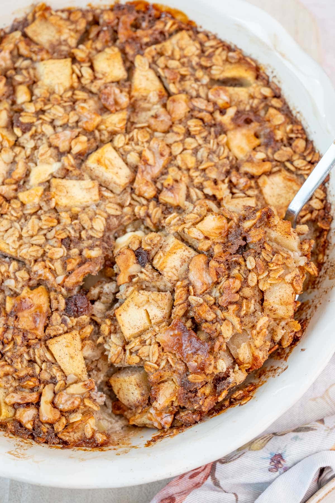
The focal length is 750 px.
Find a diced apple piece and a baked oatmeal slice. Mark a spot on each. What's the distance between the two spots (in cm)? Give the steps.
Diced apple piece: at (143, 311), depth ≈ 35.7 cm
Baked oatmeal slice: at (204, 310), depth ≈ 34.8 cm
Difference across the image ≈ 2.9 cm
Depth difference = 35.7 - 34.8 = 0.9 cm
Distance = sqrt(difference across the image^2 + depth difference^2) = sqrt(2.9^2 + 0.9^2) = 3.0 cm
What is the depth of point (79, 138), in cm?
38.0
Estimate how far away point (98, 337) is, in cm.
37.1
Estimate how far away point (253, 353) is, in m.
0.35
